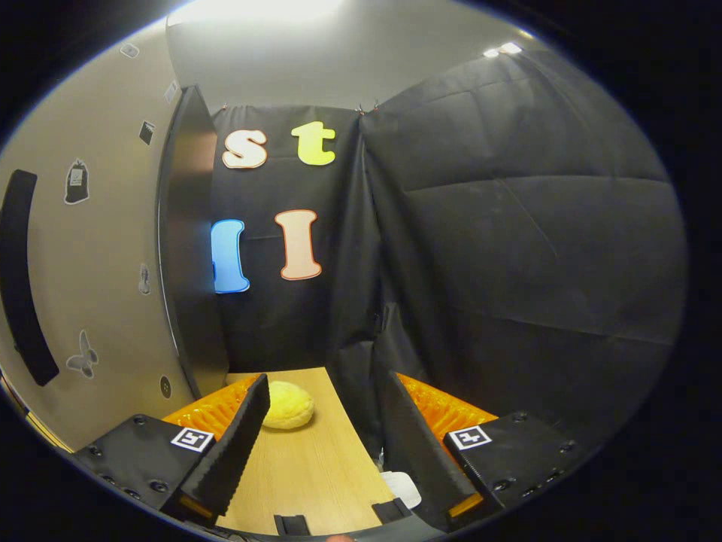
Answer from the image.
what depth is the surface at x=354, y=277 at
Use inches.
Approximately 34.5 inches.
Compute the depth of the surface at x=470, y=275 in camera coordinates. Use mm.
752 millimetres.
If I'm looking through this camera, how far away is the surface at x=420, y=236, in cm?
The surface at x=420, y=236 sits about 91.1 centimetres away.
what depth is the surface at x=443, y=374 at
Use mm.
Estimated at 819 millimetres.
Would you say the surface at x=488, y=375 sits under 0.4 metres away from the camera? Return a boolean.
False
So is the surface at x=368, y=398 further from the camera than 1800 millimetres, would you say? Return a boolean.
False
